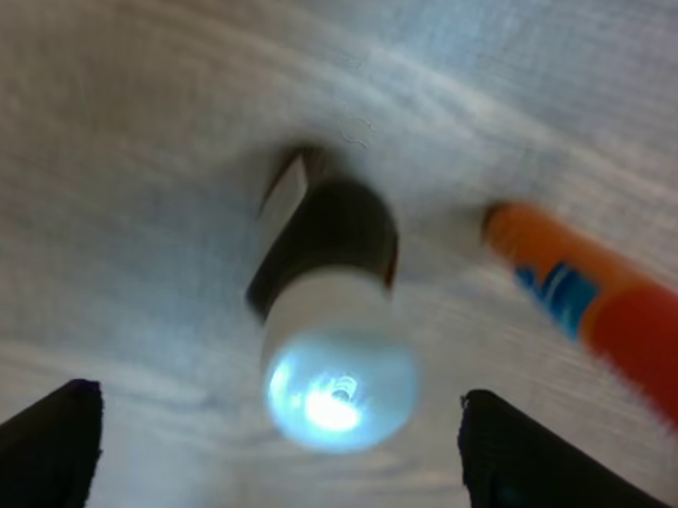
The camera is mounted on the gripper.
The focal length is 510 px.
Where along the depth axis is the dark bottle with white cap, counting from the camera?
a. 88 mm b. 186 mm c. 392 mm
a
